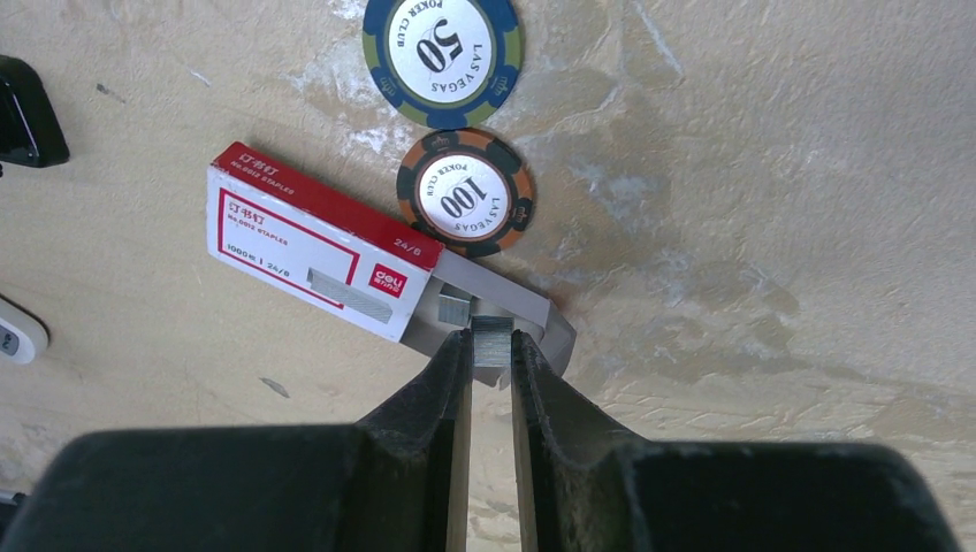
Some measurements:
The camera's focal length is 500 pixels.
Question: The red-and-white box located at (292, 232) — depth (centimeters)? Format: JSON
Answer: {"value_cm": 14}

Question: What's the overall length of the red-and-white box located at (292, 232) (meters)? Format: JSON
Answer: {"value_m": 0.07}

